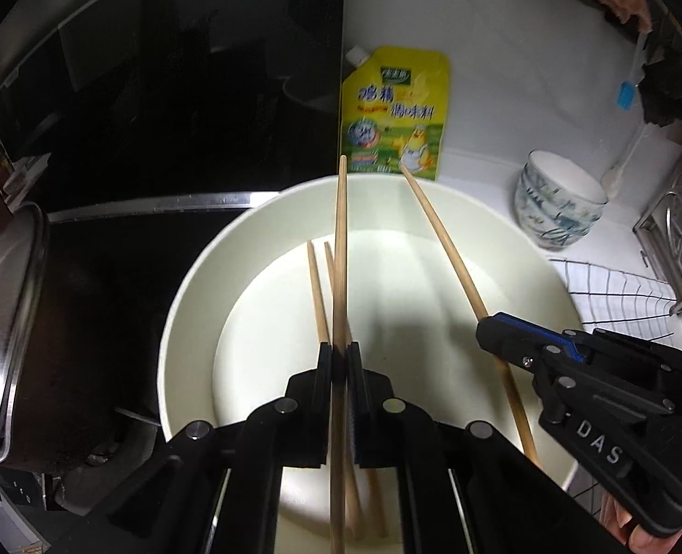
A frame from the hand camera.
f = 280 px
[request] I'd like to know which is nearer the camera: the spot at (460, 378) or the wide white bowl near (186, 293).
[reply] wide white bowl near (186, 293)
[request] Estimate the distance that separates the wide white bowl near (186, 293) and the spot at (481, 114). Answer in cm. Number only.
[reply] 37.0
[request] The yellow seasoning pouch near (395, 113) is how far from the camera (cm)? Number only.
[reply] 27.6
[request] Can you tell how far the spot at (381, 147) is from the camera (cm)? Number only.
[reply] 30.1
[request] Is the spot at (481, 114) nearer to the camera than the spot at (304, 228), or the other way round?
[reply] spot at (304, 228)
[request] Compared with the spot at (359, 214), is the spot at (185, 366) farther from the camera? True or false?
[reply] False
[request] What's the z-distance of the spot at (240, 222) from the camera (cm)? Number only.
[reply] 19.0
